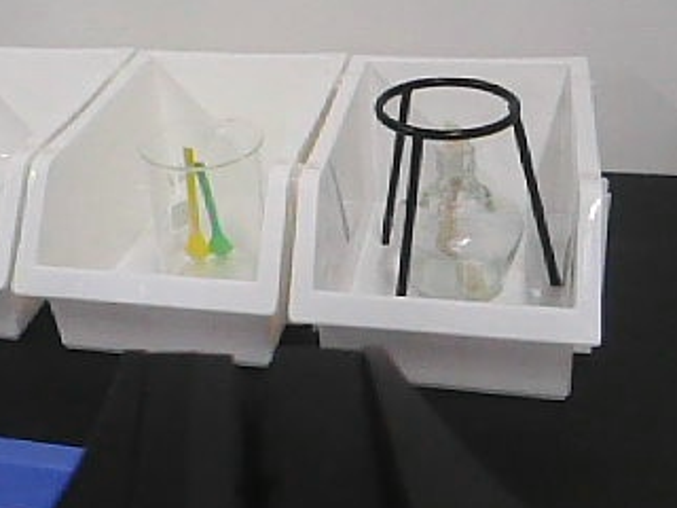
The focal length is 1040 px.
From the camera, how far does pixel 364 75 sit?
68.4cm

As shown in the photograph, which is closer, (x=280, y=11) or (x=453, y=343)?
(x=453, y=343)

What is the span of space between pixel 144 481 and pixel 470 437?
468 mm

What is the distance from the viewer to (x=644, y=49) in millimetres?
737

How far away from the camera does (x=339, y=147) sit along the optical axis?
605 millimetres

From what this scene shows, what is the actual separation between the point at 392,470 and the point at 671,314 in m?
0.569

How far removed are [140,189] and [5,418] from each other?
0.199 m

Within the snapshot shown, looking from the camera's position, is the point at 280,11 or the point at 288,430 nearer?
the point at 288,430

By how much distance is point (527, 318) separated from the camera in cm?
52.4

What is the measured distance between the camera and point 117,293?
56.2 centimetres

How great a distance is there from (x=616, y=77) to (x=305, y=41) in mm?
224

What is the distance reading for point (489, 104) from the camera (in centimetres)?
61.6

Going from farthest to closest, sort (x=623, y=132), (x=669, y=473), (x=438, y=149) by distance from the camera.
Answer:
(x=623, y=132) → (x=438, y=149) → (x=669, y=473)

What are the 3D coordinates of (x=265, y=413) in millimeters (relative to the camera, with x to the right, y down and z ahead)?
(-7, 15, 103)

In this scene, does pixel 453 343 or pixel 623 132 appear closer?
pixel 453 343

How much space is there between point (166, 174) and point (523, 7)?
0.297m

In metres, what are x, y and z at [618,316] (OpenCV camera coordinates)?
(0.161, 0.035, 0.630)

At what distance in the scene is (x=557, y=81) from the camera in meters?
0.688

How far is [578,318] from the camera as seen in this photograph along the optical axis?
0.519 m

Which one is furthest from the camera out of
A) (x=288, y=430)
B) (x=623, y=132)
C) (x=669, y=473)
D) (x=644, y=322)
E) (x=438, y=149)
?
(x=623, y=132)

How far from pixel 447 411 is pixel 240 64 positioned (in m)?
0.297

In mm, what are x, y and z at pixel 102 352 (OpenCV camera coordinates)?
(-139, 58, 614)

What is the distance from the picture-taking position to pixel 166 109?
29.16 inches
